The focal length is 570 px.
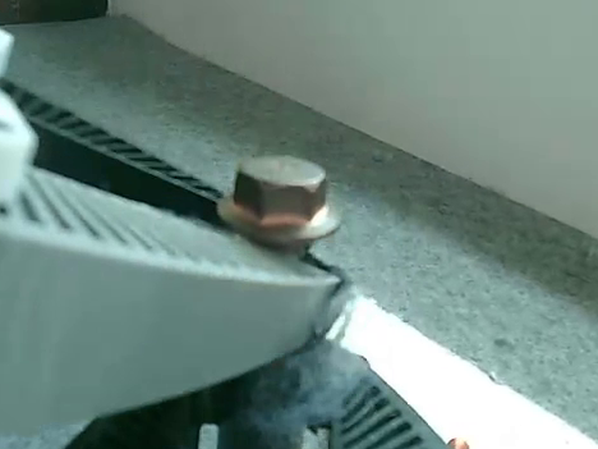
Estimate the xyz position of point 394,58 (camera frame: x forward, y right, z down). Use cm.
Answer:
(49.4, 8.1, -14.1)

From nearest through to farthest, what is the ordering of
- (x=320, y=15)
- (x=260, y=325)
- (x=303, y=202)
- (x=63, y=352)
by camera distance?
(x=63, y=352), (x=260, y=325), (x=303, y=202), (x=320, y=15)

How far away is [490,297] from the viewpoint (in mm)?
348

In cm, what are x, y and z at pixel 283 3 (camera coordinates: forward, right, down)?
(54.8, -1.5, -20.7)

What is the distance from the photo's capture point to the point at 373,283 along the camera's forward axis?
341 mm

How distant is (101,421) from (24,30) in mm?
629

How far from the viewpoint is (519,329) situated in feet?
1.074

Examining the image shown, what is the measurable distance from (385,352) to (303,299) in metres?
0.219

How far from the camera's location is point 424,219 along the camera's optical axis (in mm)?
415

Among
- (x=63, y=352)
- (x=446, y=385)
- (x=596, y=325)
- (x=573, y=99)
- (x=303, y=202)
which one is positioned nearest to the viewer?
(x=63, y=352)

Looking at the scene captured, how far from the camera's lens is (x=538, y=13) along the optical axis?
0.412 m

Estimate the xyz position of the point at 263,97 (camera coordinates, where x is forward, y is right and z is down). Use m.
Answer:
(0.563, -0.034, -0.123)

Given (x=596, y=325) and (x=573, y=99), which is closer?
(x=596, y=325)

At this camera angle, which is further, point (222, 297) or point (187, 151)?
point (187, 151)

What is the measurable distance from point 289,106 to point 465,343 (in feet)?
1.041

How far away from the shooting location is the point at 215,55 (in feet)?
2.046

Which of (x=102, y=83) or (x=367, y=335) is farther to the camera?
(x=102, y=83)

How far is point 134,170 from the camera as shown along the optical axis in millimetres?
104

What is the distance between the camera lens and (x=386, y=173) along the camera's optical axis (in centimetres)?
46.7

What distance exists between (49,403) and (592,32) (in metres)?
0.433

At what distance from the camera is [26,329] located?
1.85 inches

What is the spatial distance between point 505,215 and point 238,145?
8.49 inches

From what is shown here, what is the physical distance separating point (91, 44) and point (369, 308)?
0.452 metres
